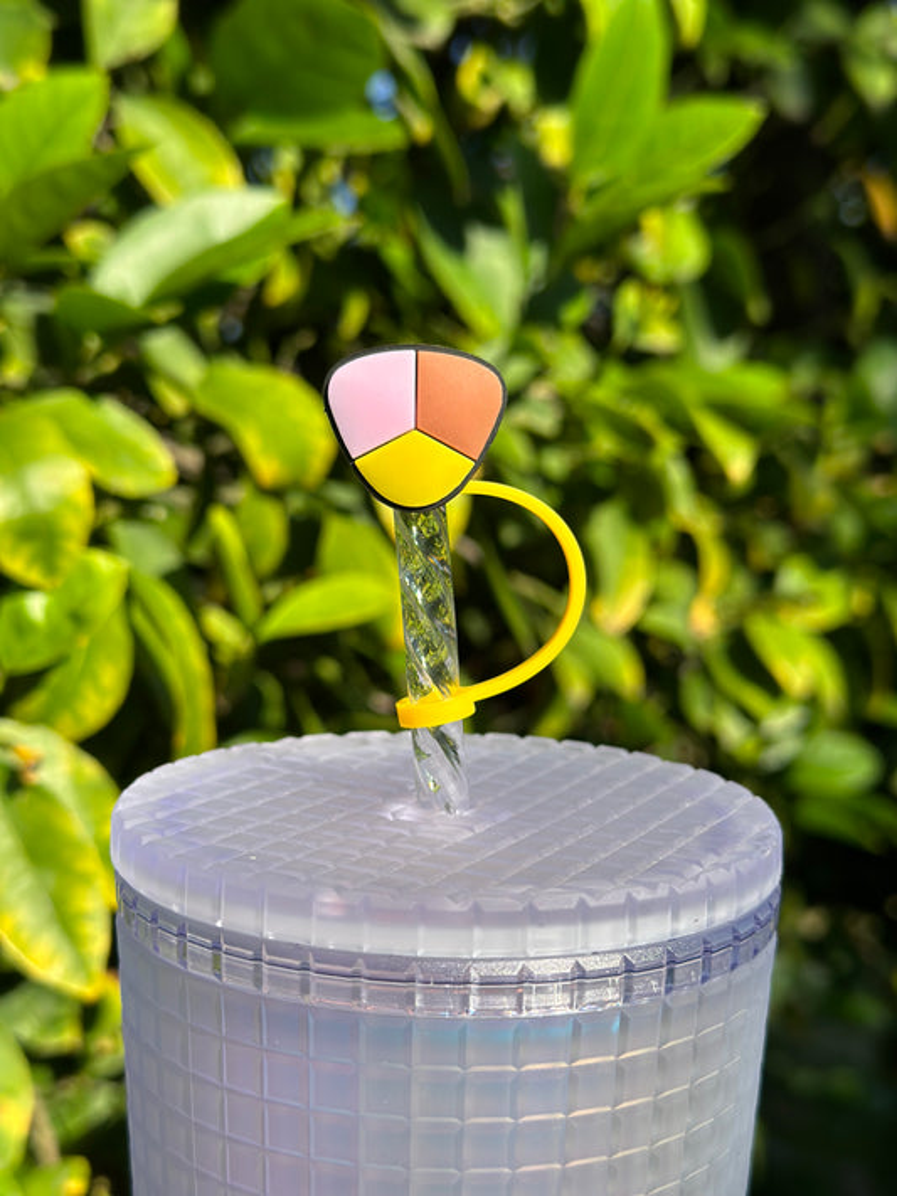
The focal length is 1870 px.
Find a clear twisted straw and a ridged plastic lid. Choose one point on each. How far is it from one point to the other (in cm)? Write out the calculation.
Clear twisted straw: pixel (429, 651), depth ≈ 30.2 cm
Ridged plastic lid: pixel (441, 865), depth ≈ 27.5 cm
Gap across the image ≈ 3.1 cm
Depth gap = 30.2 - 27.5 = 2.7 cm
Distance = √(gap across the image² + depth gap²) = √(3.1² + 2.7²) = 4.1 cm
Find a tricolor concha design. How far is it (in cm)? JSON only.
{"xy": [414, 419], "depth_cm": 27.7}
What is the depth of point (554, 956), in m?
0.260
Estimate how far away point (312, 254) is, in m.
0.433
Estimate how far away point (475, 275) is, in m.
0.427
